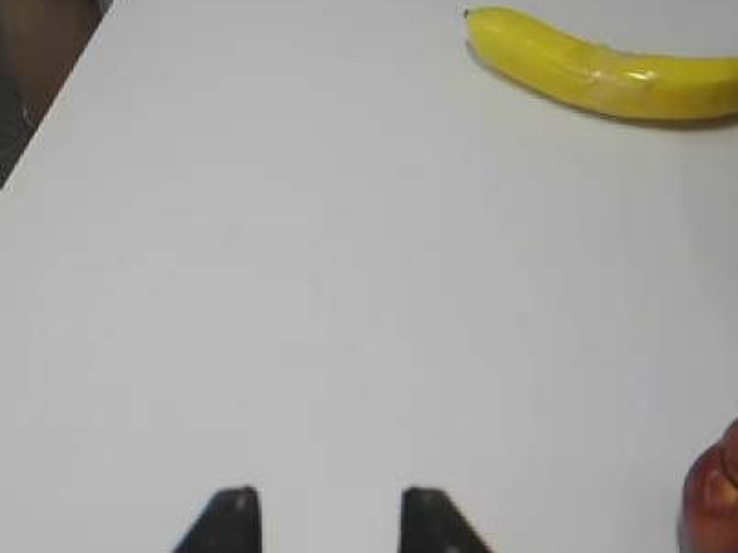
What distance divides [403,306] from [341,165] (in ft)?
0.34

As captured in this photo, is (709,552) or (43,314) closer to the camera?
(709,552)

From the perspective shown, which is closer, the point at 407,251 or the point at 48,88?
the point at 407,251

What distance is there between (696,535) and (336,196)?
241 millimetres

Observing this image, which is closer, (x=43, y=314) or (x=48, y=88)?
(x=43, y=314)

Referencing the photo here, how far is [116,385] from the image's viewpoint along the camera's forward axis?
0.40 metres

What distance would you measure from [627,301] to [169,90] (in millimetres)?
293

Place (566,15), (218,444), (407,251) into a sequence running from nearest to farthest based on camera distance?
(218,444)
(407,251)
(566,15)

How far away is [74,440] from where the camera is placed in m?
0.38

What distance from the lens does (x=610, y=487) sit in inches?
13.94

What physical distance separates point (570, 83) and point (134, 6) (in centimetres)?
29.6

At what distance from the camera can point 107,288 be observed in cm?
43.5

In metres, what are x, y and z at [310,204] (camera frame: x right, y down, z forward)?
(-0.030, -0.037, 0.466)

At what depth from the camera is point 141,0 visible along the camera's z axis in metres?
0.61

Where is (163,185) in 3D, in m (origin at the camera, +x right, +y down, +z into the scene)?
(-0.111, -0.049, 0.482)

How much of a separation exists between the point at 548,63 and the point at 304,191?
14.8 cm

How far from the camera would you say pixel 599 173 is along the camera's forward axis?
470 millimetres

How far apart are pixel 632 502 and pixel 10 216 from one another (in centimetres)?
33.8

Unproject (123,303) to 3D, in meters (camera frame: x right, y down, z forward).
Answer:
(-0.119, 0.013, 0.428)

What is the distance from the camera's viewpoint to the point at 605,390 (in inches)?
15.09

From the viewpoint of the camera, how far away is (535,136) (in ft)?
1.61

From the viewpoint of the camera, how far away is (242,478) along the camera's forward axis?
1.191ft

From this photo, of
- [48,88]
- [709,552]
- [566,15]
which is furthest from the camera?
[48,88]
